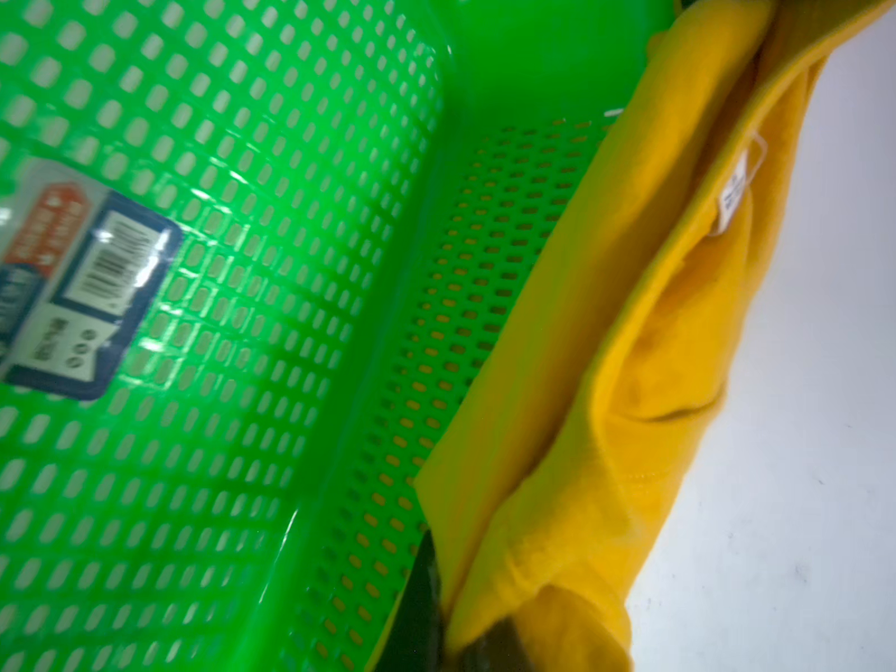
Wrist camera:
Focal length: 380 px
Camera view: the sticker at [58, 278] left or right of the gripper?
left

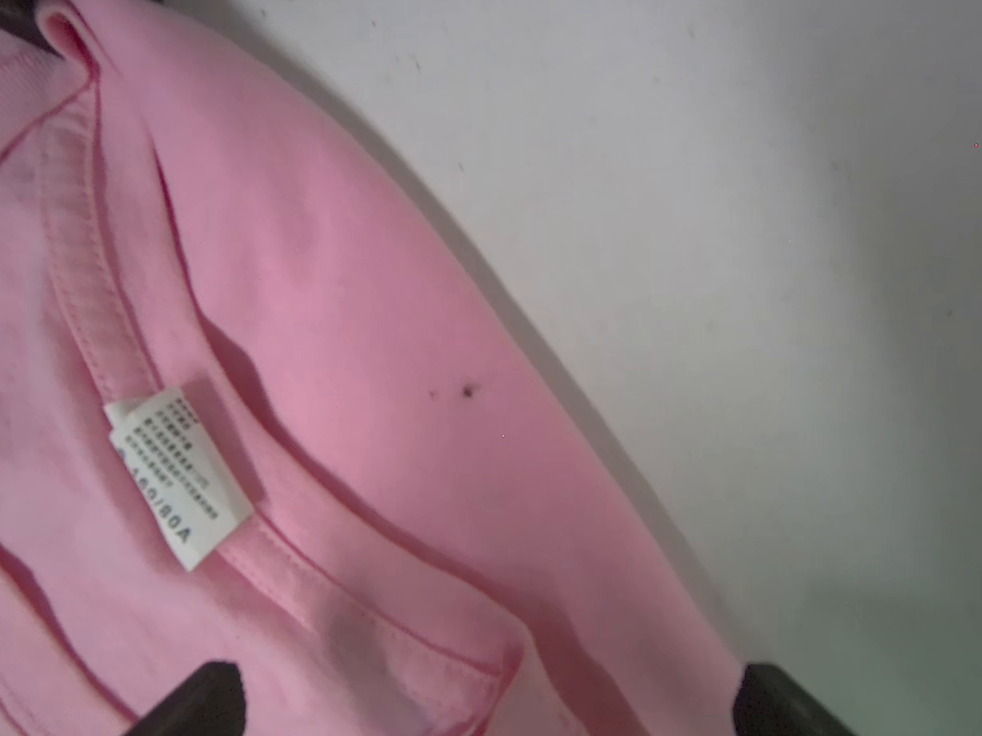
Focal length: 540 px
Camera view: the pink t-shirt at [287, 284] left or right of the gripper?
left

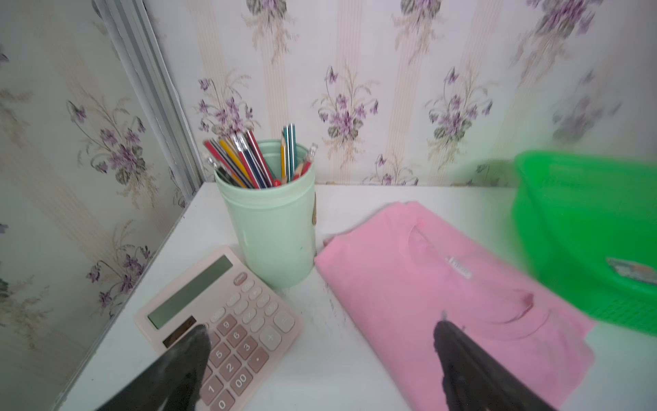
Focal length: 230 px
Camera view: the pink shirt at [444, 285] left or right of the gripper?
right

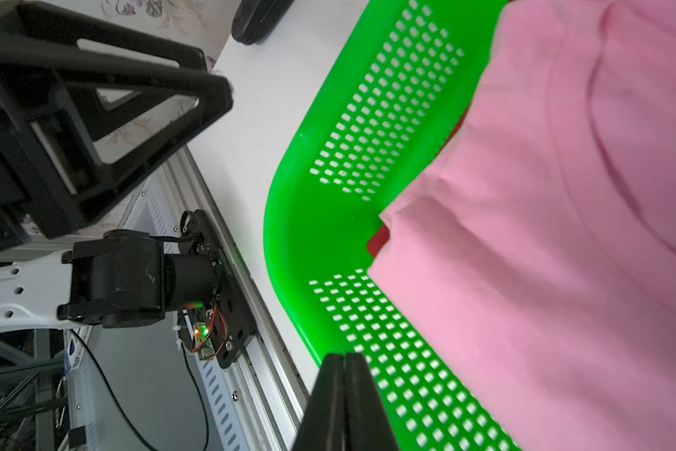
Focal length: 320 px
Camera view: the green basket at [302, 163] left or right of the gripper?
left

